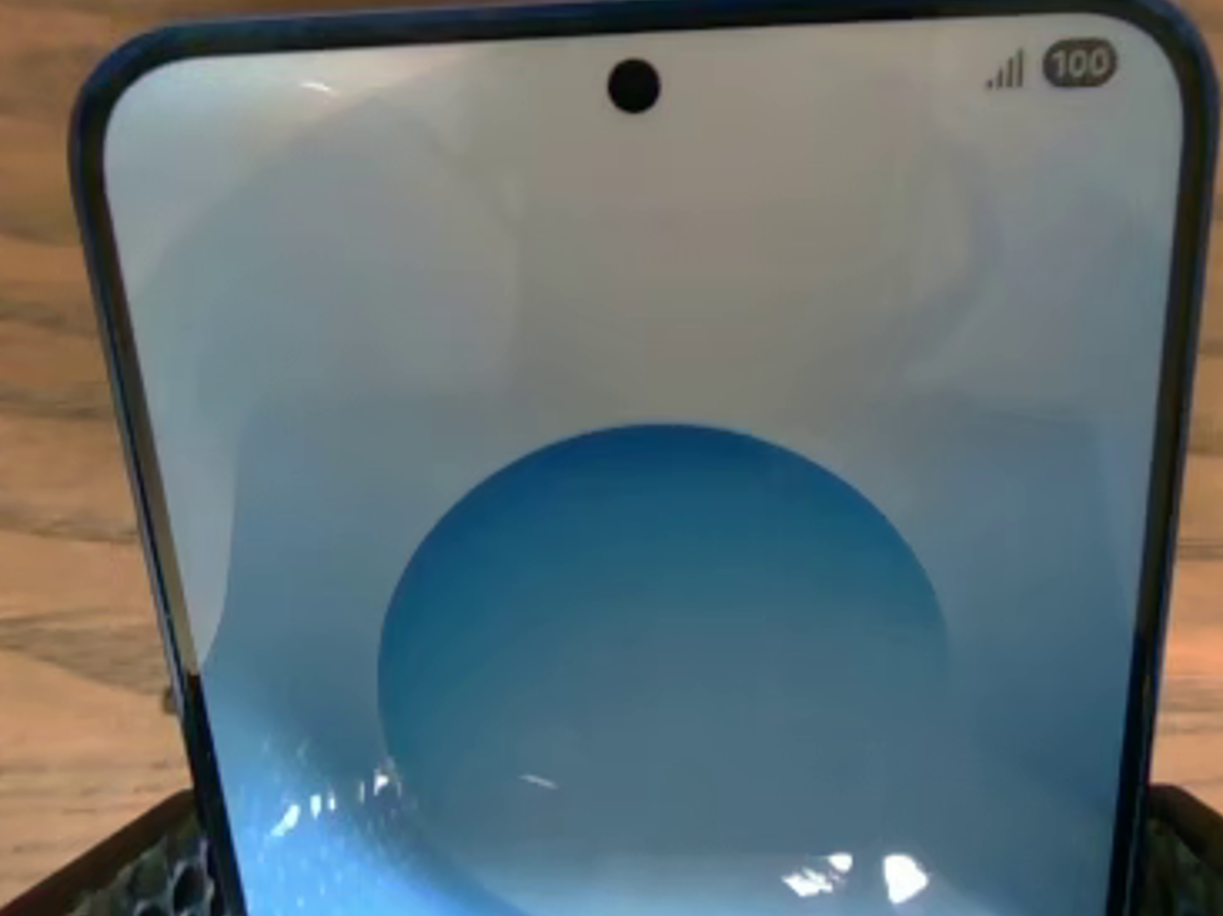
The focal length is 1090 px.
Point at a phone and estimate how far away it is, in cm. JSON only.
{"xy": [649, 305], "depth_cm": 7.3}
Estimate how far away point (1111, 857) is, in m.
0.083
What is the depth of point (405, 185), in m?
0.071
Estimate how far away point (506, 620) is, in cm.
8.0
